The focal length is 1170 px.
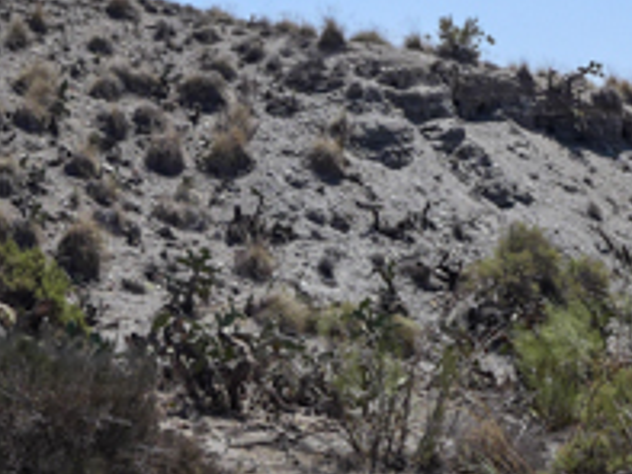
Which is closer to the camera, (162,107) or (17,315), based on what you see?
(17,315)

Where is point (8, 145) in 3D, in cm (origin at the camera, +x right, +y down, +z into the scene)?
(-580, -173, 2178)

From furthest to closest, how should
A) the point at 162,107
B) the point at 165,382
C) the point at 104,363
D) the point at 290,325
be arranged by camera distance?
the point at 162,107
the point at 290,325
the point at 165,382
the point at 104,363

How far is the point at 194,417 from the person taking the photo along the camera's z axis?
38.0 feet

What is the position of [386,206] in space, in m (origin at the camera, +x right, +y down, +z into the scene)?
(1.35, -0.58, 23.65)

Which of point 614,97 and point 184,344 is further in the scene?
point 614,97

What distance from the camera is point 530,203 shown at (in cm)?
2480

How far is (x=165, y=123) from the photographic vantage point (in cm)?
2441

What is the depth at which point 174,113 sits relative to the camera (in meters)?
25.4

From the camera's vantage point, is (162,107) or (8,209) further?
(162,107)

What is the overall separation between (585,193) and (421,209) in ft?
14.0

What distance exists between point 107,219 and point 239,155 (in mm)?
4228

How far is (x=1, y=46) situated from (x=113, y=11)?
175 inches

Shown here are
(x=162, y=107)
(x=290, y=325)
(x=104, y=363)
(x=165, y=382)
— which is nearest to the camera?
(x=104, y=363)

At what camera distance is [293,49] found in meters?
29.4

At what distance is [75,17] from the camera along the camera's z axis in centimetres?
2912

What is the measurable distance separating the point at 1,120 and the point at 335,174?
6761 millimetres

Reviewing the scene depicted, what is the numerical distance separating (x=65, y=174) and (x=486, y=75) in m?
11.5

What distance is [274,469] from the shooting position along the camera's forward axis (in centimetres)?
1018

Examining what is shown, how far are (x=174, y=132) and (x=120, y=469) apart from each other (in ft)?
54.3

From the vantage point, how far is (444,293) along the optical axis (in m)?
20.9

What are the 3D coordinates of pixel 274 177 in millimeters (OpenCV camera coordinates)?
(-862, -1154, 23418)

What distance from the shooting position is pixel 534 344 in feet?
37.7
